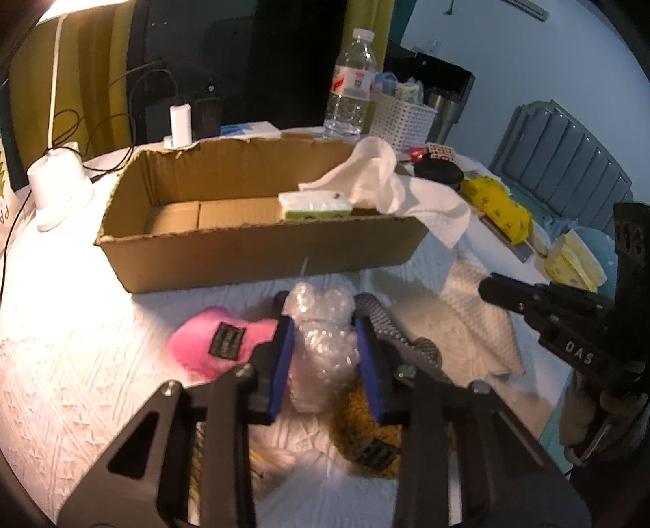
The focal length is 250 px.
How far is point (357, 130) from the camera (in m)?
0.373
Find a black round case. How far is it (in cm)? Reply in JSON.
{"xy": [439, 170], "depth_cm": 33.9}
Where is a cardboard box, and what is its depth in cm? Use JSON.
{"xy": [260, 256], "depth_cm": 16.1}
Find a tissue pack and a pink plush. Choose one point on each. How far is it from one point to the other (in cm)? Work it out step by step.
Tissue pack: at (315, 205), depth ≈ 15.9 cm
Pink plush: at (219, 345), depth ≈ 11.8 cm
Offset in the image plane ≈ 9.5 cm
Depth offset = 15.9 - 11.8 = 4.1 cm
Distance = sqrt(offset in the image plane^2 + depth offset^2) = sqrt(9.5^2 + 4.1^2) = 10.3 cm
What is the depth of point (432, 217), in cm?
16.8
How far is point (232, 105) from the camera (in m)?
0.653
